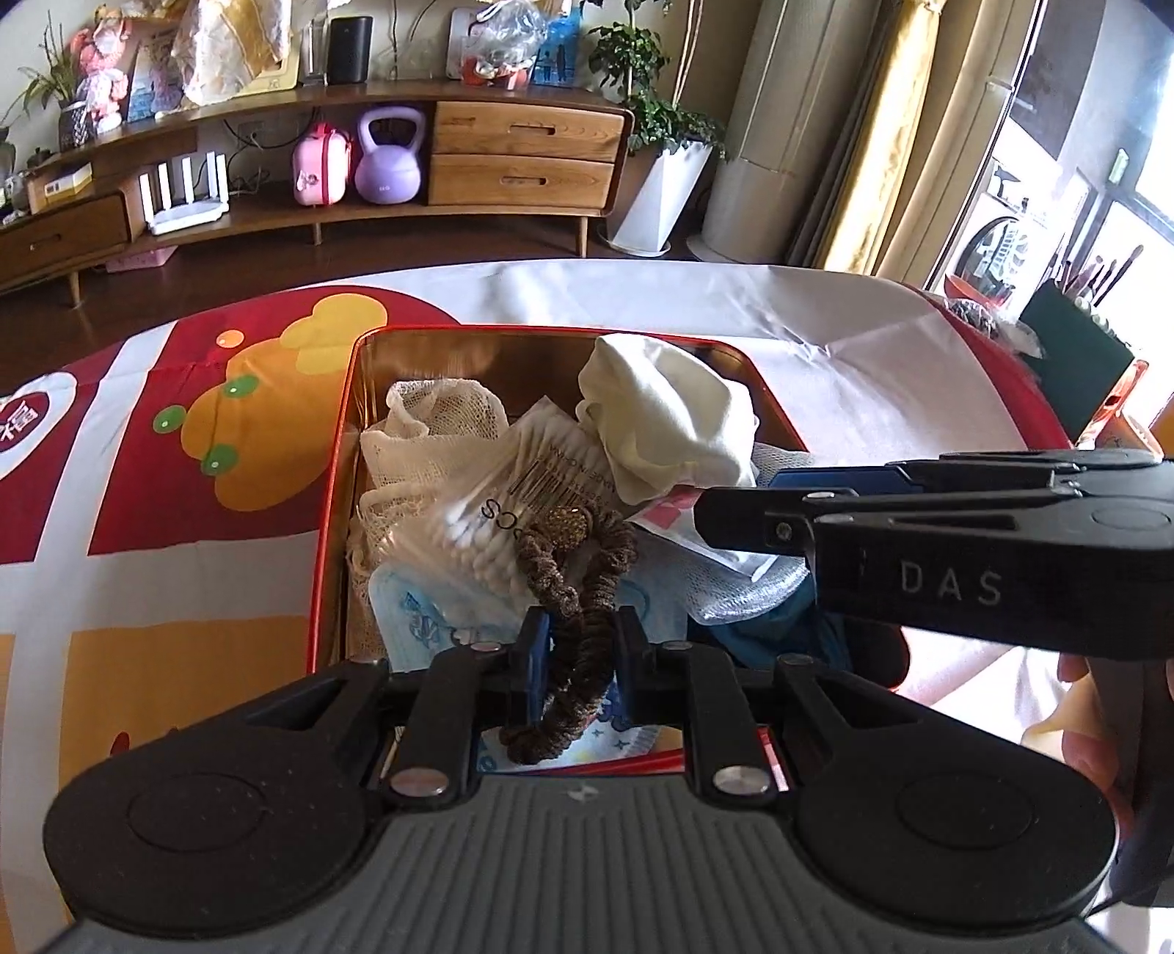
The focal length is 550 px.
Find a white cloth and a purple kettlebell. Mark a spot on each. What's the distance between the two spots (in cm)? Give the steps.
White cloth: pixel (670, 422), depth ~ 17.4 cm
Purple kettlebell: pixel (389, 170), depth ~ 115.1 cm
Gap across the image ~ 92.7 cm
Depth gap = 115.1 - 17.4 = 97.7 cm
Distance = sqrt(gap across the image**2 + depth gap**2) = sqrt(92.7**2 + 97.7**2) = 134.7 cm
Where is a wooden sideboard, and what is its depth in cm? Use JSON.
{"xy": [540, 150], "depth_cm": 122.9}
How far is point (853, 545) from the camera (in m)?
0.099
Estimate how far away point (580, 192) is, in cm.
135.6
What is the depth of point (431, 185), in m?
1.216
